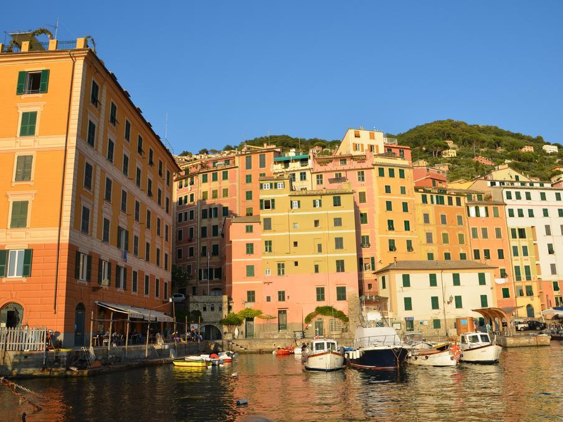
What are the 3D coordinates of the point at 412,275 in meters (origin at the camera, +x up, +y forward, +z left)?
(-8.30, 64.33, -16.88)

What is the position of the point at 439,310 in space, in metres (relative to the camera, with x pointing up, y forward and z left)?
(-12.80, 64.01, -20.22)

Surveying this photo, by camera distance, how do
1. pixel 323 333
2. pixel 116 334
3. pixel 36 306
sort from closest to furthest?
pixel 36 306
pixel 116 334
pixel 323 333

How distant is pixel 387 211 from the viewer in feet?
238

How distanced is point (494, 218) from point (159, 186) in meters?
51.0

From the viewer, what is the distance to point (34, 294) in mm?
33232

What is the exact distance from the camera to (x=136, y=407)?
21.2 meters

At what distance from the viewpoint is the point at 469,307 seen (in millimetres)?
64870

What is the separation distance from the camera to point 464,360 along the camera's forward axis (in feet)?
135

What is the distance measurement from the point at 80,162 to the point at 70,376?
15222mm

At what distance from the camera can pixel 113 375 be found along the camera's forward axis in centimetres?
3310

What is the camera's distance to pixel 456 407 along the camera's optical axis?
2074cm

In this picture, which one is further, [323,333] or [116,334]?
[323,333]

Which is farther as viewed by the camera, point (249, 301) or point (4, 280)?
point (249, 301)

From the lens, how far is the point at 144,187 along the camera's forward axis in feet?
172

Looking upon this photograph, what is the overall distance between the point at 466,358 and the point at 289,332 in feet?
87.9

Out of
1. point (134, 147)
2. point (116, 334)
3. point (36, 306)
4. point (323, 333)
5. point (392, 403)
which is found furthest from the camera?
point (323, 333)

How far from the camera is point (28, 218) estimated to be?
34.7 m

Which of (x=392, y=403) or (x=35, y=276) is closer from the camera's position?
(x=392, y=403)

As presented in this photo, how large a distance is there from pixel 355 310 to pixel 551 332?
27537 millimetres

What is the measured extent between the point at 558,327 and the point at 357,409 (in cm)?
6010

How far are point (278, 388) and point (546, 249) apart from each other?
66550 millimetres

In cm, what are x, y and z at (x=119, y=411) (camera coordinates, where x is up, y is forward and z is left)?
(-812, 2020, 657)
